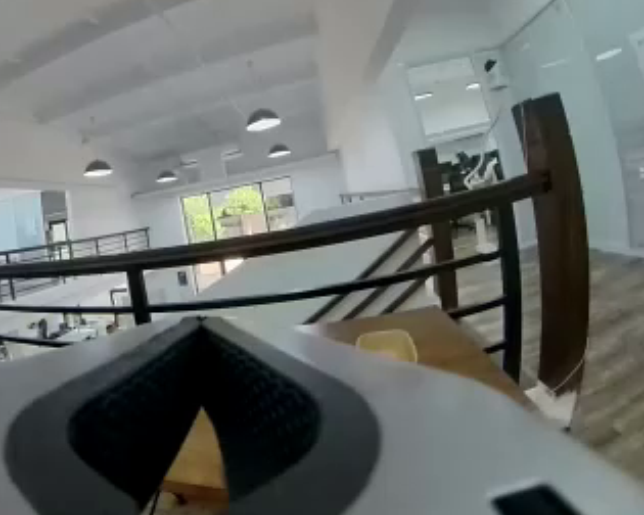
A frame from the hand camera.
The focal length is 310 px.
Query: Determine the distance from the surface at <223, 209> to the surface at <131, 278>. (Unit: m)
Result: 5.11 meters or so.
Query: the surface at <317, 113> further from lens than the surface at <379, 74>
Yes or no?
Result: yes
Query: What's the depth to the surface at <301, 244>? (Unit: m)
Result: I'd estimate 1.10 meters.
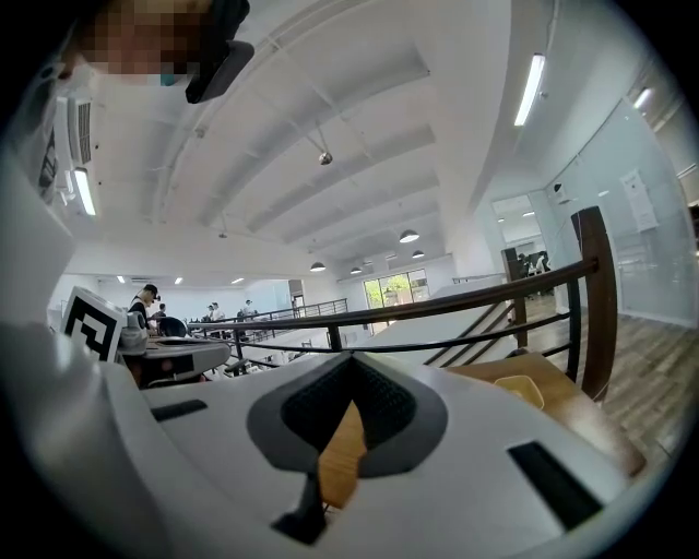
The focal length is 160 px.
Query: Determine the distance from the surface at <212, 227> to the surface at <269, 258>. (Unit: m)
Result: 2.14 meters or so.
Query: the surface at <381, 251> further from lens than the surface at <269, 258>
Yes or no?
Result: yes
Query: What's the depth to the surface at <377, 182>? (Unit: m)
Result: I'd estimate 4.02 meters.
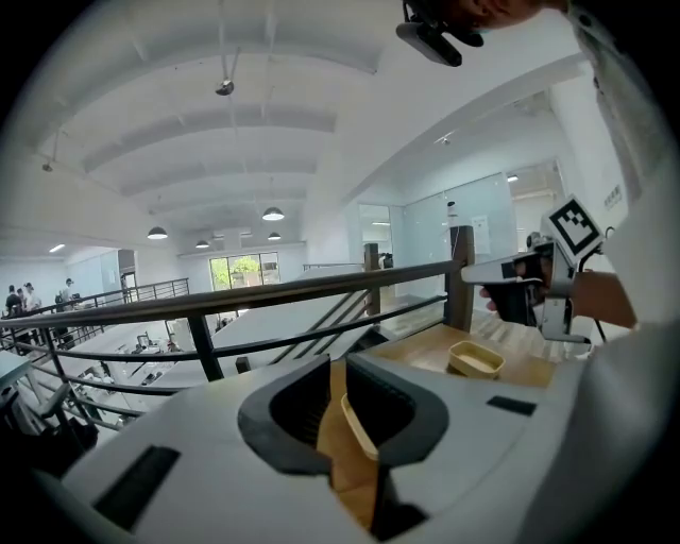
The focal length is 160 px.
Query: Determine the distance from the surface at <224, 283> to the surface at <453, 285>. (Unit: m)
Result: 6.09 meters or so.
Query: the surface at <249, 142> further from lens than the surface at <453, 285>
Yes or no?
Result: yes
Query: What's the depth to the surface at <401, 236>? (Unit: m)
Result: I'd estimate 4.07 meters.
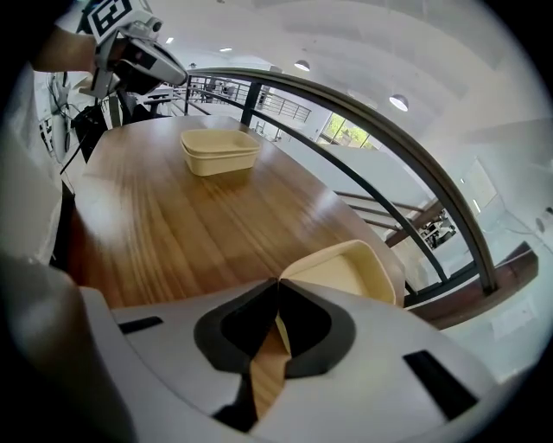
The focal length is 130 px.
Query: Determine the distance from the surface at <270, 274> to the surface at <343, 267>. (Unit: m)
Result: 0.11 meters or so.
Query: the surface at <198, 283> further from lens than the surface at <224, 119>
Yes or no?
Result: no
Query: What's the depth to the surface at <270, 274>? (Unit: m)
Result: I'd estimate 0.17 meters.
